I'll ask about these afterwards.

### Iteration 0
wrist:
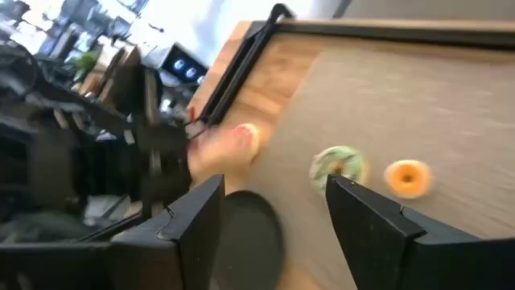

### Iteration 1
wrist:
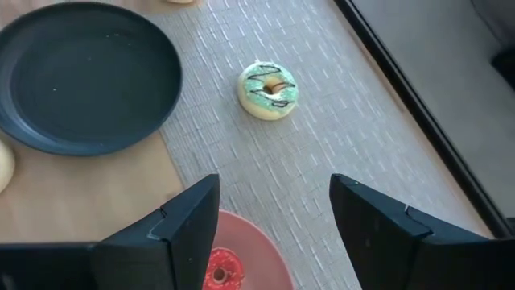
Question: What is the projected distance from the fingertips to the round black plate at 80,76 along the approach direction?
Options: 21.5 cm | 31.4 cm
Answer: 21.5 cm

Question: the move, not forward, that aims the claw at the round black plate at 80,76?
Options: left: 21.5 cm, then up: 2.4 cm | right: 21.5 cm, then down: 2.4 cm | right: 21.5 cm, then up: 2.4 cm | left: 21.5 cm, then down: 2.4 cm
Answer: left: 21.5 cm, then up: 2.4 cm

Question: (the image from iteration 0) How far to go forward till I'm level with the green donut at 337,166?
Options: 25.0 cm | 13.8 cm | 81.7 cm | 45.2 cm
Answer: 25.0 cm

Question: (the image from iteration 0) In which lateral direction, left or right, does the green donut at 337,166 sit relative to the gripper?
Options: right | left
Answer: right

